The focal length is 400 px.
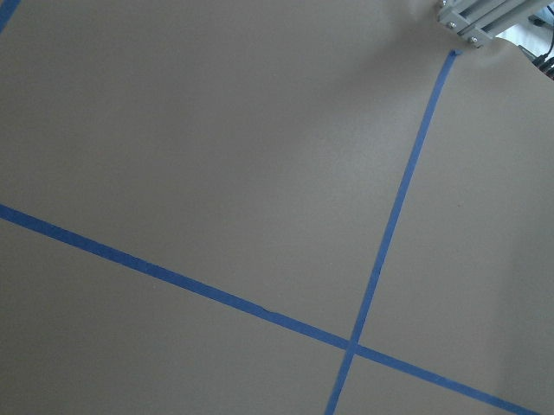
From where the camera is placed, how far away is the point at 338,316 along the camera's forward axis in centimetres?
39.4

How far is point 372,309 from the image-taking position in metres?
0.407

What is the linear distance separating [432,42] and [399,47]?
45 mm

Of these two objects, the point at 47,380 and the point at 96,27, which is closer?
the point at 47,380

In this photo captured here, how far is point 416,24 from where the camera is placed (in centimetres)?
45.2

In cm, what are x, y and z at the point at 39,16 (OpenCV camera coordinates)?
(-19.9, -16.1, 33.4)

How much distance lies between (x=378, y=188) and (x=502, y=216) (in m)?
0.166

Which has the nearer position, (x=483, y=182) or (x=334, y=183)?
(x=334, y=183)

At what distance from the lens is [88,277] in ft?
1.081

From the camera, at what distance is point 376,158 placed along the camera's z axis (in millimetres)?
423

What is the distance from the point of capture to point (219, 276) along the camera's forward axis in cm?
36.2

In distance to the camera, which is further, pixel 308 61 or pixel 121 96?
pixel 308 61

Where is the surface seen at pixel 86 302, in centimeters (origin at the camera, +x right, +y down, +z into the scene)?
(-15.6, 7.5, 32.7)

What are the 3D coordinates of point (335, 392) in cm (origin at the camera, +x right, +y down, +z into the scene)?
(5.6, 17.6, 38.7)

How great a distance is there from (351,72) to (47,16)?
11.19 inches

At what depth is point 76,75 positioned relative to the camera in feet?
1.114

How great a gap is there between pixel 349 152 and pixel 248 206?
0.396 feet

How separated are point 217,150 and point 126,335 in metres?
0.178

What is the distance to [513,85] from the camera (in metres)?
0.490

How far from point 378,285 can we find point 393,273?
21 millimetres

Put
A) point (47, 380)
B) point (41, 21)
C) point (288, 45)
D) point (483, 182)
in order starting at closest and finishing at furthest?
point (47, 380) < point (41, 21) < point (288, 45) < point (483, 182)

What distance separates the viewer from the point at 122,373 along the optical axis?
33.1 cm

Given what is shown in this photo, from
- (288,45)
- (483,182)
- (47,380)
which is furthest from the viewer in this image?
(483,182)
